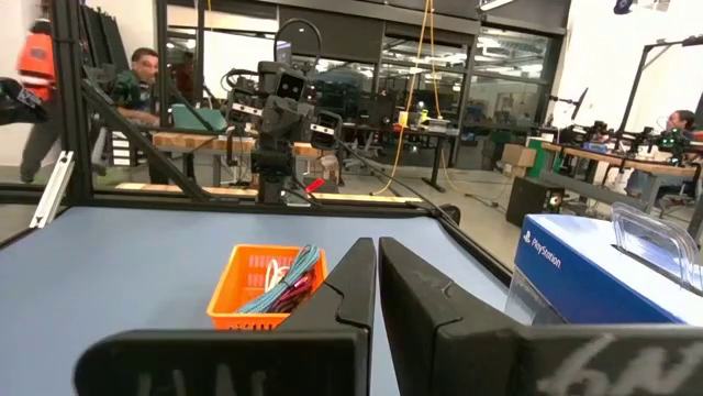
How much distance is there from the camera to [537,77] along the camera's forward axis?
5051 mm

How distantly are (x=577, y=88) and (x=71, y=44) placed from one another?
17.865 feet

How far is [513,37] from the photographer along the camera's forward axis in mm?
4858

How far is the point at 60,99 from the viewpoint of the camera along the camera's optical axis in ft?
2.008

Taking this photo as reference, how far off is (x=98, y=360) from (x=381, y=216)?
74.7 centimetres

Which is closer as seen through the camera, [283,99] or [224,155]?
[283,99]

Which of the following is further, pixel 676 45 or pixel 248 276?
pixel 676 45

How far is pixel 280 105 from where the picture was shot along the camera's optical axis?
0.555 meters

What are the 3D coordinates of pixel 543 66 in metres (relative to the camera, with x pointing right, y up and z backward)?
(2.747, 1.820, -5.024)

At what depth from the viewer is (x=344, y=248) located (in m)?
0.604

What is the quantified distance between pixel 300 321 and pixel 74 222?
69.8 centimetres

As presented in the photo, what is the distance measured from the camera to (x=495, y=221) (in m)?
3.445

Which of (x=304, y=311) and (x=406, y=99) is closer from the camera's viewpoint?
(x=304, y=311)

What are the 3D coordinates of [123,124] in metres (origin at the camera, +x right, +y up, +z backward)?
(-0.415, 0.129, -0.651)

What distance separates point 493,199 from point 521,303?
4.163 metres

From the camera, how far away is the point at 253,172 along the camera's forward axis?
2.418 feet

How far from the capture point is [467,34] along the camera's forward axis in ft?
15.434

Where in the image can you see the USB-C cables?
(288, 283)
